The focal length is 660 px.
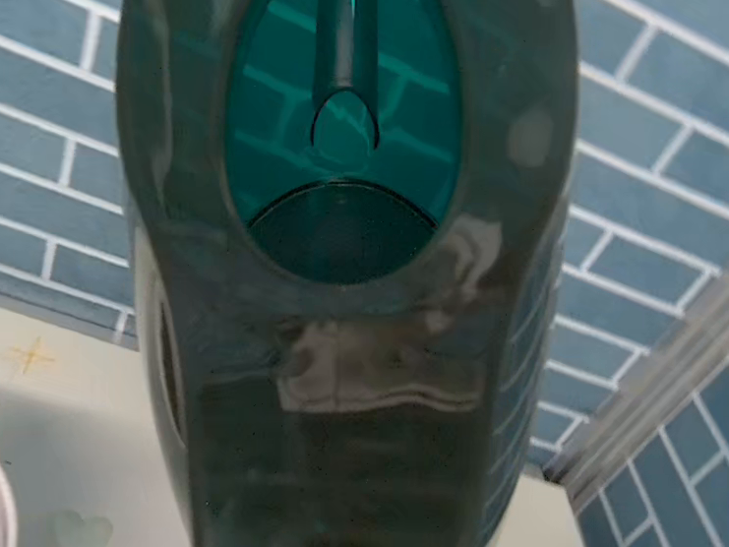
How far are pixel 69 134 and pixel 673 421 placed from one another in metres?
0.518

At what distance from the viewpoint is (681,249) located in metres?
0.528

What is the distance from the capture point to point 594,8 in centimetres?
42.4

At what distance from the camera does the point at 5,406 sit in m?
0.413

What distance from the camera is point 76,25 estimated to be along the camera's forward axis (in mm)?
398

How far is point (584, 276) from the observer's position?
1.743ft

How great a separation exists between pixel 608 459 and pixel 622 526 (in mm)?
53

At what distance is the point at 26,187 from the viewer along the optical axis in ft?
1.490

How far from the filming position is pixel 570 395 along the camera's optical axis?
1.965 ft

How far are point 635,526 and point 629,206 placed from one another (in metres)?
0.258

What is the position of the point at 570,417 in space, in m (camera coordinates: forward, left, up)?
(0.614, -0.182, -0.122)

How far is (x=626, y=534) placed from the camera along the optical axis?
0.580 meters

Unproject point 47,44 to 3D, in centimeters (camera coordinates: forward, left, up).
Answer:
(40.4, 20.0, 13.3)

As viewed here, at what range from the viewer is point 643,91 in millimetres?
457

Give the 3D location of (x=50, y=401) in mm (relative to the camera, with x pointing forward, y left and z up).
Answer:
(432, 215, -82)
